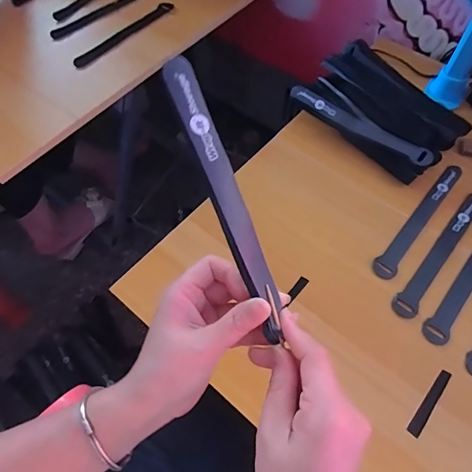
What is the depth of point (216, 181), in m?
0.25
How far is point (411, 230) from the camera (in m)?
0.45
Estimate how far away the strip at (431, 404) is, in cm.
34.6
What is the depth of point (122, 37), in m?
0.58
